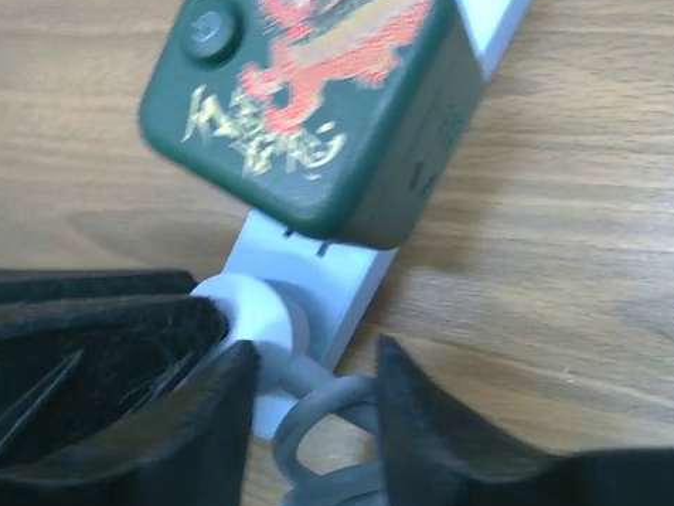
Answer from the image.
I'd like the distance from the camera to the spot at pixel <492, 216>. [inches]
7.2 in or so.
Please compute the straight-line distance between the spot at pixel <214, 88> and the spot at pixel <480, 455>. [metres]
~0.091 m
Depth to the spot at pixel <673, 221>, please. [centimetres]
It's about 16.6 cm away.
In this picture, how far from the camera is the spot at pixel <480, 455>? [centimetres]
Approximately 7.4 cm.
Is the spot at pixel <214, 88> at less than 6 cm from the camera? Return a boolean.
False
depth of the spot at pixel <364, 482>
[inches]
6.0 in or so.
